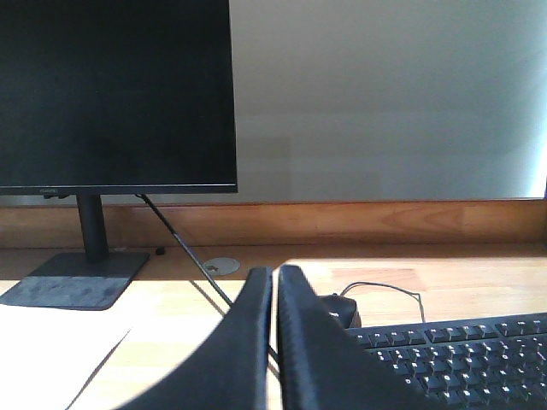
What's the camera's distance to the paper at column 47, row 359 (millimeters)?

496 mm

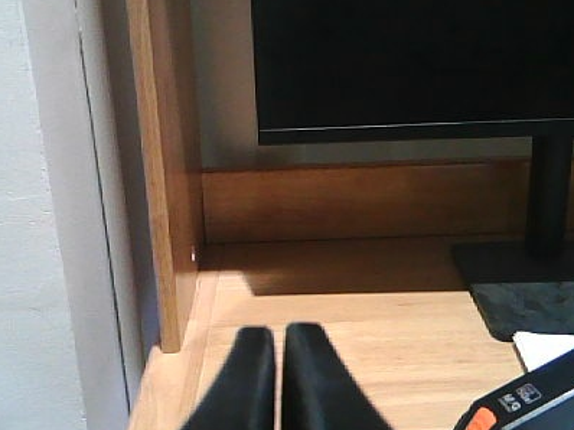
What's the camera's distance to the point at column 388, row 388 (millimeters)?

523 mm

